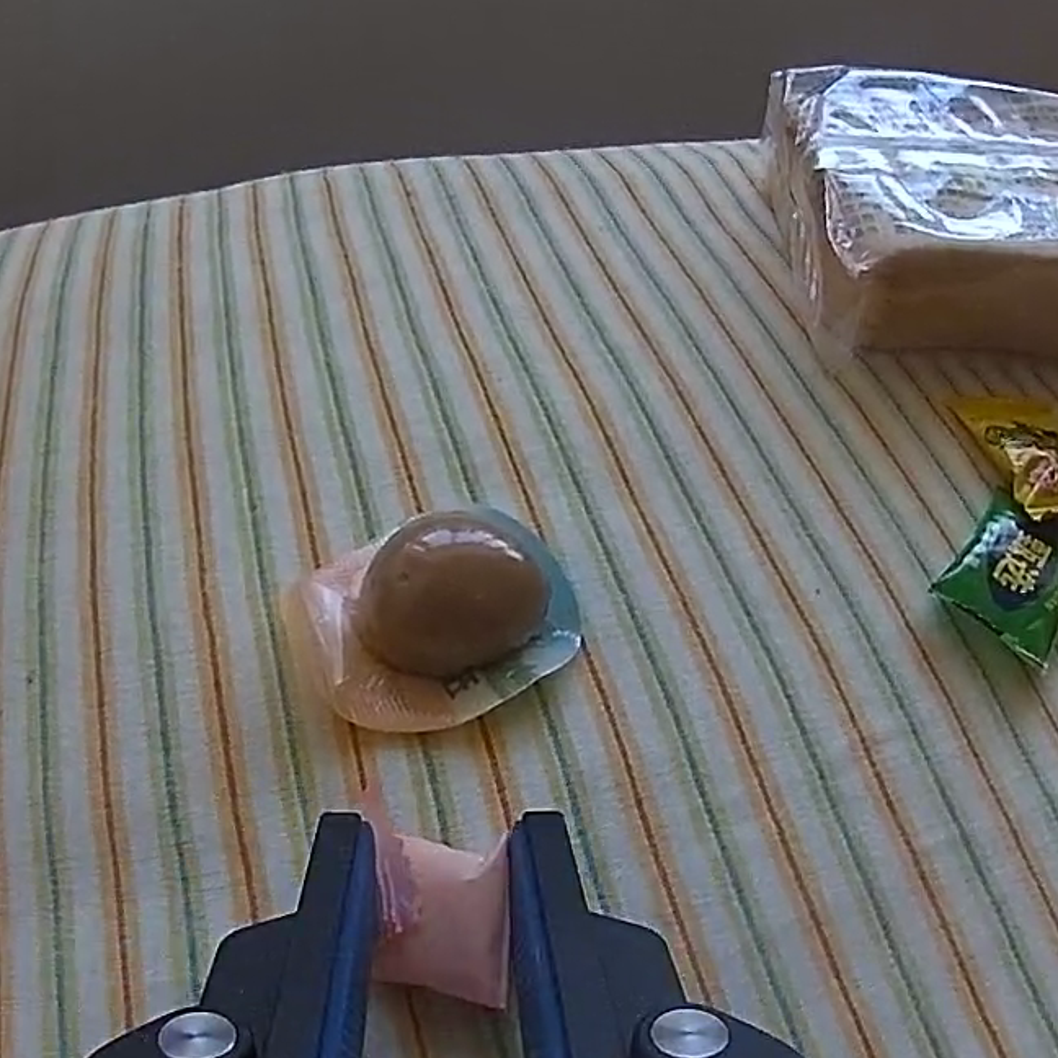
Please check if the round snack near (456, 595)'s width goes beyond 1cm.
Yes
I want to know how far the striped cloth near (66, 756) is from the camera. Use cm.
14.1cm
depth of the round snack near (456, 595)
Use cm.
14.6cm
